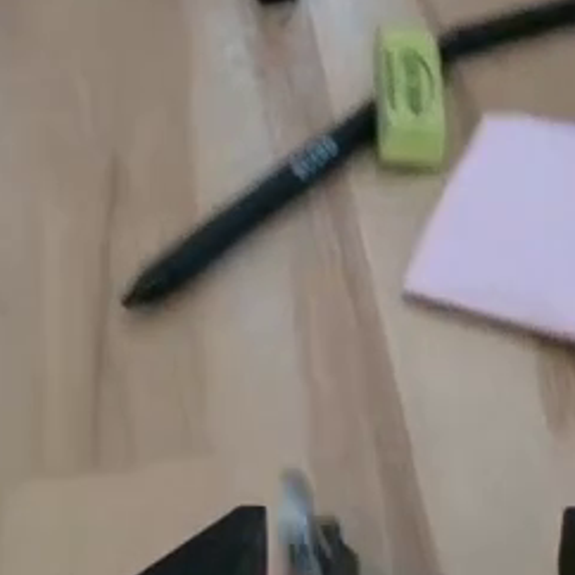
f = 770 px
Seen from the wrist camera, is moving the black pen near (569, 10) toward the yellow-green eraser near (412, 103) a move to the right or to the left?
Left
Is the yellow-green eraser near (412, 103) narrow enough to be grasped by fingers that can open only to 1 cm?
No
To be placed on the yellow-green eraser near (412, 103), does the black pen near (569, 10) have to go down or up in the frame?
Down
